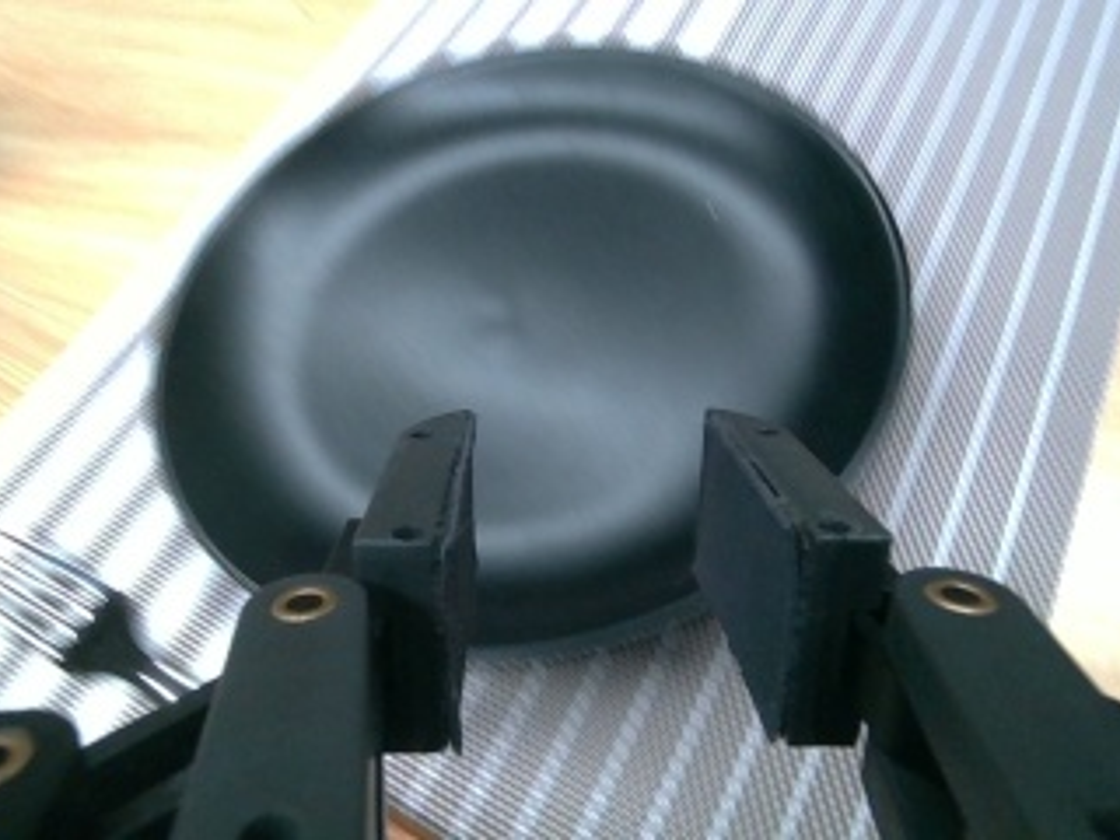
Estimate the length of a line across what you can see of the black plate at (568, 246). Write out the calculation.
True size ≈ 20.5 cm
Edge pixels: (199, 250), (869, 430)
Size in pixels = √((869 - 199)² + (430 - 250)²) = 694 px
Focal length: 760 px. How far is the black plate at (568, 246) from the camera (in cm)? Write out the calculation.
Depth = focal length · true size / size in pixels = 760 · 20.5 / 694 = 22.4 cm
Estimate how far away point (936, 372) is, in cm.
21.1
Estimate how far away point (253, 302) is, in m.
0.246
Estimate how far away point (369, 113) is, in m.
0.265
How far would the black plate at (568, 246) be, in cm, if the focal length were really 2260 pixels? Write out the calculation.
Depth = focal length · true size / size in pixels = 2260 · 20.5 / 694 = 66.8 cm
